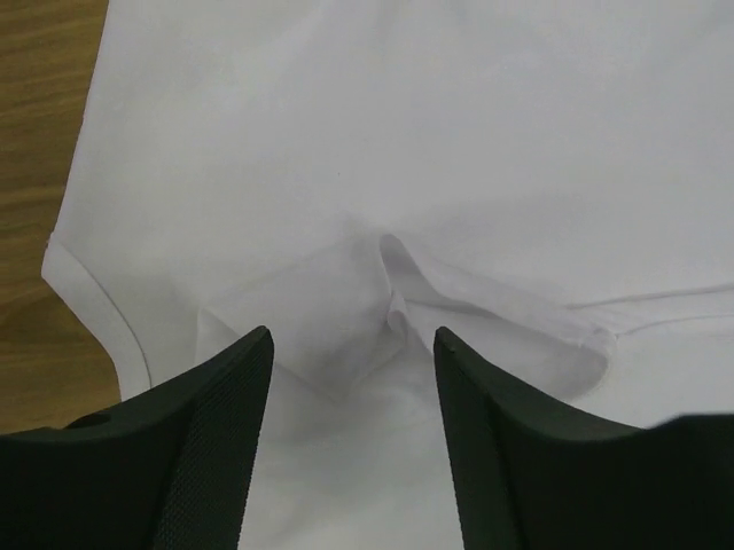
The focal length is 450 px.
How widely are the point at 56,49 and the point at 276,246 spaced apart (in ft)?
0.41

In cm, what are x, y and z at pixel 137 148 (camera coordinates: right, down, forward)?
(-10.0, -5.7, 19.1)

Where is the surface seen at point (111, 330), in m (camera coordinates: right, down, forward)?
(-0.112, 0.022, 0.193)

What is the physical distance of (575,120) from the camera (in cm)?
20.0

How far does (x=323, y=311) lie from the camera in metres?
0.20

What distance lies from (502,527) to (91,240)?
0.636 ft

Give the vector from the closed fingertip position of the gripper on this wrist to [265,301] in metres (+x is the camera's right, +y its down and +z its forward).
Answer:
(-0.039, -0.009, 0.047)

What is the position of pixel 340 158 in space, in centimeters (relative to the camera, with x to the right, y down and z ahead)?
(-1.3, -5.3, 19.6)

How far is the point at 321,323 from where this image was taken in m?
0.20

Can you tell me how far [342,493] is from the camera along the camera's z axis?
20.1 cm

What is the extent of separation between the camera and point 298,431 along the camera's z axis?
19.9cm

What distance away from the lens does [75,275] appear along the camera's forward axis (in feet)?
0.63

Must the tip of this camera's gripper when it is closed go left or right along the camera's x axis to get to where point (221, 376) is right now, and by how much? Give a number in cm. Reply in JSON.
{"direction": "left", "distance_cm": 2.6}

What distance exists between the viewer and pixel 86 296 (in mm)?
192

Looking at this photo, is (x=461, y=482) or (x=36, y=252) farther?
(x=36, y=252)

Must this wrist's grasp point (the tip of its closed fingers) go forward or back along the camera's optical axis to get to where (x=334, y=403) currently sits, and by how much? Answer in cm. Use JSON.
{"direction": "forward", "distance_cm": 5.0}

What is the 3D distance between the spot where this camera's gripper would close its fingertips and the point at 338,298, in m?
0.05

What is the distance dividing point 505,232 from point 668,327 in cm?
8.9

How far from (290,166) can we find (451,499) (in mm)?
165

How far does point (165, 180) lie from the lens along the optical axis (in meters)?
0.19

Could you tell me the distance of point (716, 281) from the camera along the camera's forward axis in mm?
206

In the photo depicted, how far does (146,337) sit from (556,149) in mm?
200

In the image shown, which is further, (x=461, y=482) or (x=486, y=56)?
(x=486, y=56)

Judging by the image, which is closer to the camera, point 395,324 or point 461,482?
point 461,482

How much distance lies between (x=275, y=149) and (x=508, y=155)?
103 millimetres
